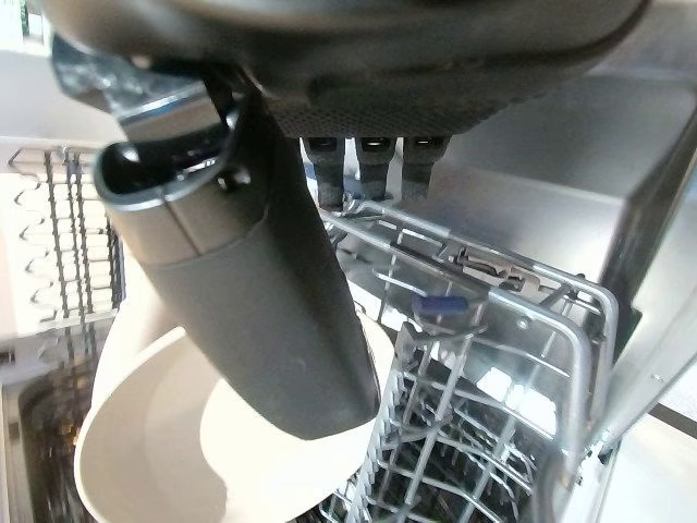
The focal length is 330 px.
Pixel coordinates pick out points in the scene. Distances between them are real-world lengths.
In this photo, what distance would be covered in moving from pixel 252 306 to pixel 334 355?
24mm

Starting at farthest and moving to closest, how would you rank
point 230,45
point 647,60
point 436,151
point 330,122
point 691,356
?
point 691,356, point 647,60, point 436,151, point 330,122, point 230,45

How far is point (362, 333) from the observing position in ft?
0.28

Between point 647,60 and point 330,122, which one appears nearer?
point 330,122

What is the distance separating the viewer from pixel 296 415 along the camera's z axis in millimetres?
83

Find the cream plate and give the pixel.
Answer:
(153, 447)

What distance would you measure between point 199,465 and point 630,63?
1.165 feet

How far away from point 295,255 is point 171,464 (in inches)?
9.21

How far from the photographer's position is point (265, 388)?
0.244 ft

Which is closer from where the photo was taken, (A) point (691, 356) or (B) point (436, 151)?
(B) point (436, 151)

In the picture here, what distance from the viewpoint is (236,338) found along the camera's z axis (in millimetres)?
65

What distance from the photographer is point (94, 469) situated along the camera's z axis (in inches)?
6.76

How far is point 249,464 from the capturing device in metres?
0.26

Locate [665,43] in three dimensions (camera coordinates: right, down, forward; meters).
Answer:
(0.150, -0.108, 0.151)

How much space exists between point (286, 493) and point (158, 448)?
0.11 meters

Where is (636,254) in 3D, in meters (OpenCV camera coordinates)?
(0.194, -0.012, 0.221)

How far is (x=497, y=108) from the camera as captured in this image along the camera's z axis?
0.06 meters

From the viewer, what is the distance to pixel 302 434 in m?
0.09
